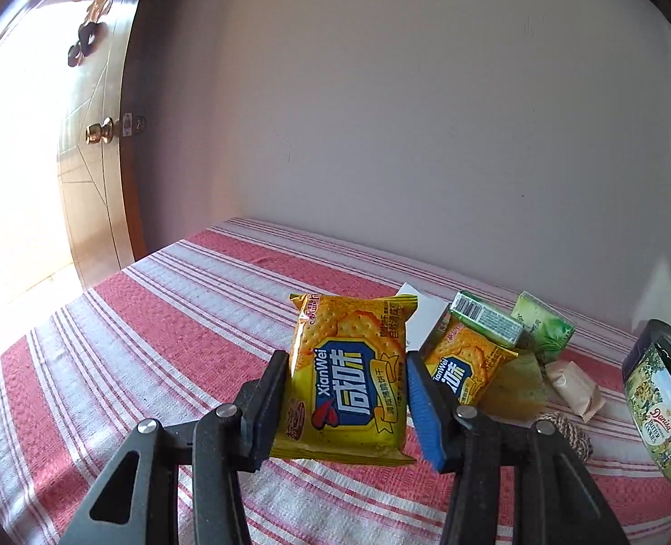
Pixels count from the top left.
Query: Where along the depth axis is pixel <162, 392>, counting from the camera?
Result: Around 16.2cm.
Query: How far does the camera sit from the white box near <425, 318>?
Result: Around 17.9cm.
Query: What's the range from the camera to the tabletop near <169, 336>?
Result: Around 21.4cm.
Query: What is the Euclidean distance between the tabletop near <169, 336> and the white box near <425, 318>?
Result: Around 21.5cm.
Query: Along the viewing direction, how far away is pixel <272, 512>?
Result: Around 10.3cm.
